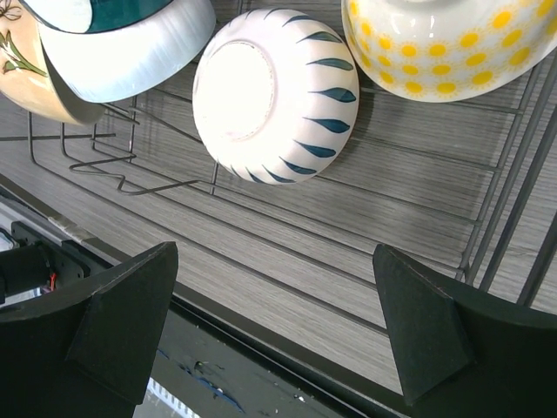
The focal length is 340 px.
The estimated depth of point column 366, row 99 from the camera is 0.229m.
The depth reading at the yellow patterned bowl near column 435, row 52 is 0.145m.
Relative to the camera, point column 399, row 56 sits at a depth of 0.157m.
